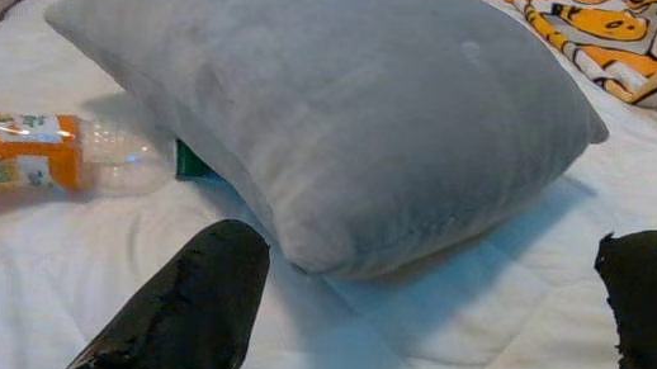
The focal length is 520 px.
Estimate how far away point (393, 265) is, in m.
0.264
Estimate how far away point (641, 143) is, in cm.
45.9
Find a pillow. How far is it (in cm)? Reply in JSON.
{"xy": [382, 114], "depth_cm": 25.4}
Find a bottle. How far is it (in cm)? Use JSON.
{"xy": [41, 150], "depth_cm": 35.1}
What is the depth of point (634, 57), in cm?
58.8
